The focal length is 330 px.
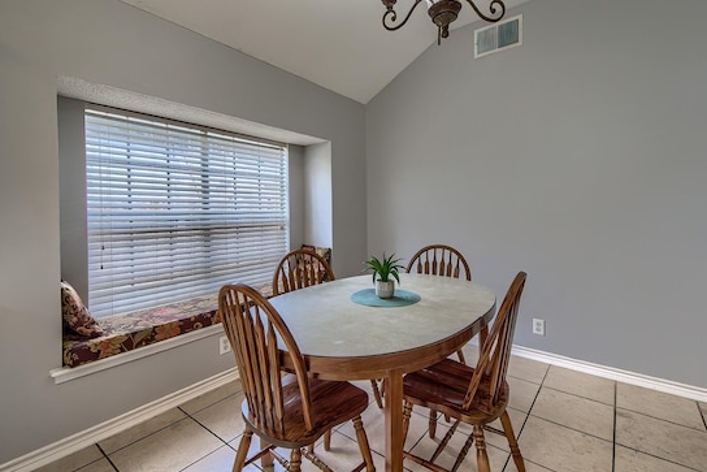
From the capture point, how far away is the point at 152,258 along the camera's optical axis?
94.8 inches

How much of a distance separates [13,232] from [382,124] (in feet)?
9.46

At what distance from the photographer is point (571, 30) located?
7.73 ft

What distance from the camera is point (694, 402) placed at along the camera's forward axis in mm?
2074

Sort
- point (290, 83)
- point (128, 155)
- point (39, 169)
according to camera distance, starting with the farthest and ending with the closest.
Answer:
point (290, 83) → point (128, 155) → point (39, 169)

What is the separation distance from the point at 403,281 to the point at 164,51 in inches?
80.1

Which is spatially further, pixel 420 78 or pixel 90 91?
pixel 420 78

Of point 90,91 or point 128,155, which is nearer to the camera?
point 90,91

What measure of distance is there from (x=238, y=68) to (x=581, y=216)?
272 centimetres

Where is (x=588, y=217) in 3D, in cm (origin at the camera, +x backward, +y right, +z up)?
(-238, 171, 13)

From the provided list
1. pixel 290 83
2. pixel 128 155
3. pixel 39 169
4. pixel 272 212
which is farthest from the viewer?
pixel 272 212

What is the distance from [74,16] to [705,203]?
12.2 feet

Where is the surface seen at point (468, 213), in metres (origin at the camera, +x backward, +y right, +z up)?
(-2.90, 1.02, 0.20)

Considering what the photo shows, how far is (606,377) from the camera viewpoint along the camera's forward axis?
2380mm

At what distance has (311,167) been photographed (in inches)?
133

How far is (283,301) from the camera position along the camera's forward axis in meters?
1.70

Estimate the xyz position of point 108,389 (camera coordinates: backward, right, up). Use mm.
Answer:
(-1869, -1337, -836)

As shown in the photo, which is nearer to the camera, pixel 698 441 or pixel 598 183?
pixel 698 441

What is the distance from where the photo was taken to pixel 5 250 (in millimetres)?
1560

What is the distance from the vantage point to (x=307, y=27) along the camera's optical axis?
238cm

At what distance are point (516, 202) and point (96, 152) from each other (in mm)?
3003

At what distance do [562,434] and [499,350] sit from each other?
100 centimetres

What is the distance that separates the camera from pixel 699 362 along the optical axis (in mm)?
2088
